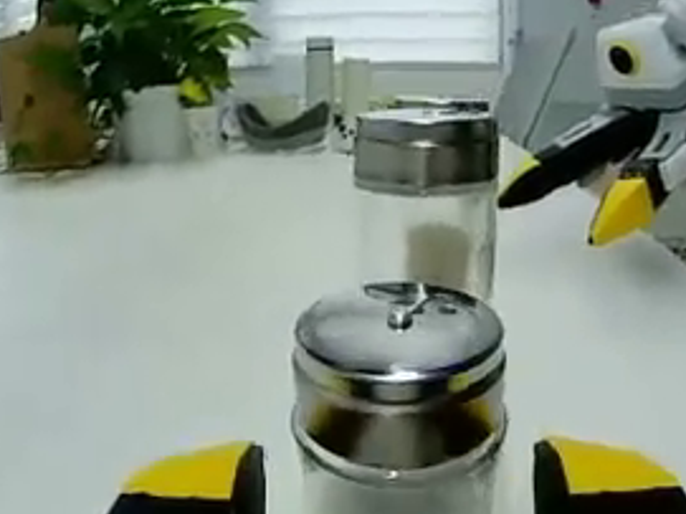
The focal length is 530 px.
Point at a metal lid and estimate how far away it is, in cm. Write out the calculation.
Position in the image: (413, 153)
Edge pixels: (355, 150), (497, 150)
Size in the image = 497 − 355 = 142 px
Real size ≈ 5.1 cm
Distance = focal length × real size / size in the image = 530 × 5.1 / 142 = 19.0 cm
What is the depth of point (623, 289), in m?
0.336
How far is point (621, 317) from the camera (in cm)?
29.4
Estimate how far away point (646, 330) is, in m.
0.277
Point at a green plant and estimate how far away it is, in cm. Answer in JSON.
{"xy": [170, 26], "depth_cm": 77.8}
